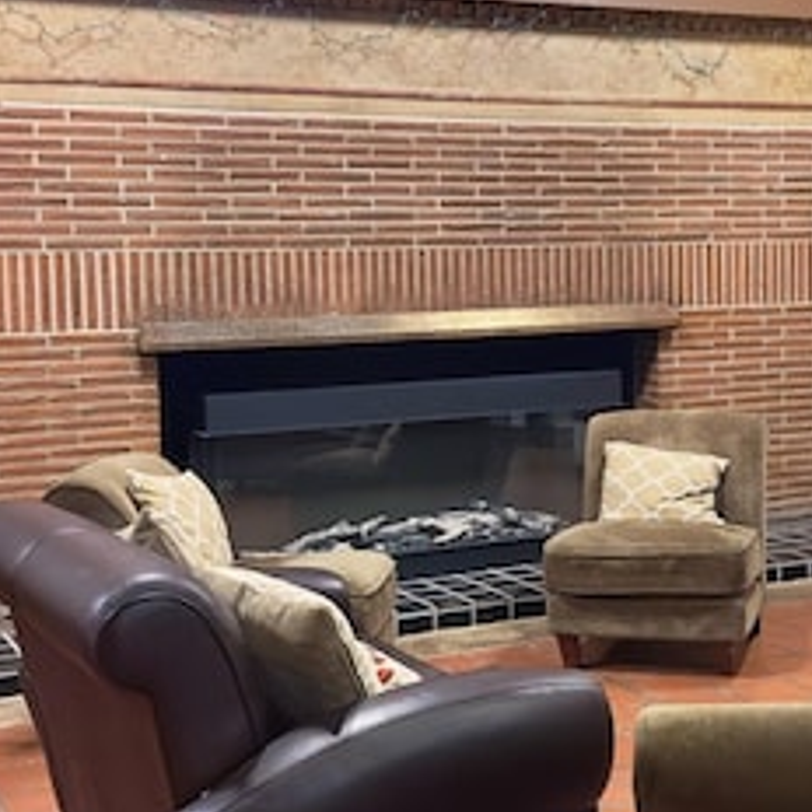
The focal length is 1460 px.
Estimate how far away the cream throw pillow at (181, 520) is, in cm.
393.8
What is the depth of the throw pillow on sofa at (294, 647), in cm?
259.6
